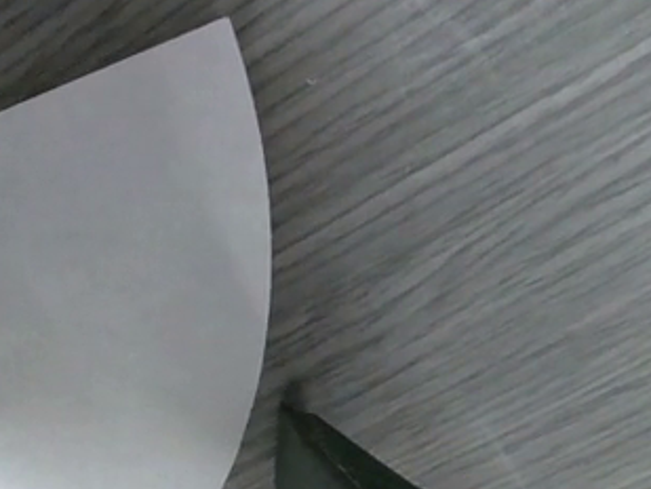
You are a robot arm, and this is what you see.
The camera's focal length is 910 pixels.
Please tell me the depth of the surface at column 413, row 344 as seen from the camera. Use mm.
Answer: 147mm
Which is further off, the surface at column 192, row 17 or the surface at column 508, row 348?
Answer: The surface at column 508, row 348
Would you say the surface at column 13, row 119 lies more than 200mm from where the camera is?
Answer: Nope
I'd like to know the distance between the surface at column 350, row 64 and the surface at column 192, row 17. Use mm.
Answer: 22mm
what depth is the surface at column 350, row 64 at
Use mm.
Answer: 127mm
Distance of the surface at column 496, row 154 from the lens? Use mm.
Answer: 135mm
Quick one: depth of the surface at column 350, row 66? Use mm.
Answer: 127mm
